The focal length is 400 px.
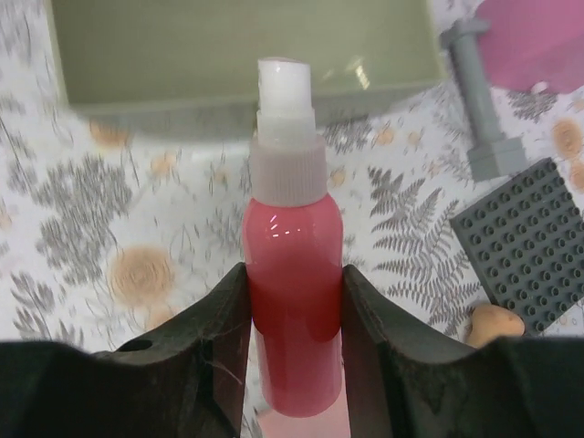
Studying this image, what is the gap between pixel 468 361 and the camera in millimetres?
40

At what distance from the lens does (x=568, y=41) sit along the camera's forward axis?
30.4cm

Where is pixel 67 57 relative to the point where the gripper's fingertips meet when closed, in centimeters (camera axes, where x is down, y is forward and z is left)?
(-9.9, 4.5, 11.1)

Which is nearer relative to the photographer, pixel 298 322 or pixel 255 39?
pixel 298 322

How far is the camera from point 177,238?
0.918ft

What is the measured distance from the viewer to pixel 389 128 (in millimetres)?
334

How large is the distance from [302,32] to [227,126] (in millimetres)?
126

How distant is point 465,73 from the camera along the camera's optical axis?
13.50 inches

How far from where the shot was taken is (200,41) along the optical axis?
30.0 cm

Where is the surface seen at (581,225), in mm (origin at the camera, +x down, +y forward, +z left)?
(6, 369, -277)

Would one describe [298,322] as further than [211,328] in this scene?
Yes

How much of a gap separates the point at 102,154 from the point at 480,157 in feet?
0.98

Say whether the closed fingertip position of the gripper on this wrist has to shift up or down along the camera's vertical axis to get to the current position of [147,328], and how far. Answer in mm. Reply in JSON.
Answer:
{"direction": "down", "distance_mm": 54}

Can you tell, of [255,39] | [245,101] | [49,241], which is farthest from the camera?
[255,39]

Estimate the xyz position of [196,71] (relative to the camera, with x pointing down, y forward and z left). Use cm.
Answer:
(-11.0, 29.6, 7.1)

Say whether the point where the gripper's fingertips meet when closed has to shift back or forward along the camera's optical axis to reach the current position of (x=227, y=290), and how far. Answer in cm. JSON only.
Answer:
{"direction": "back", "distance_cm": 3.8}

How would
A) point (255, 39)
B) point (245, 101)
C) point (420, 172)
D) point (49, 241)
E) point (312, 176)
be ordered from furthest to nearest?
point (420, 172) → point (255, 39) → point (49, 241) → point (245, 101) → point (312, 176)

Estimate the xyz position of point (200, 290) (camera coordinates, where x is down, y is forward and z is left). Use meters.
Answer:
(0.051, 0.280, 0.065)

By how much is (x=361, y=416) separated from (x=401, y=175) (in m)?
0.27

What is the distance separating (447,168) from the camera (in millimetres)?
345

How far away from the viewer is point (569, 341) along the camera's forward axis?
33 millimetres

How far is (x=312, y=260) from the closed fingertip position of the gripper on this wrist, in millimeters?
35

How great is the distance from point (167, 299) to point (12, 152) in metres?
0.14

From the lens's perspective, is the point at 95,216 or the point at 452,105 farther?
the point at 452,105

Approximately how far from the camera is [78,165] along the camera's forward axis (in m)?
0.27

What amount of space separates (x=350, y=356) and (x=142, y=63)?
262mm

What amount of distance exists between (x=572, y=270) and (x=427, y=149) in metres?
0.18
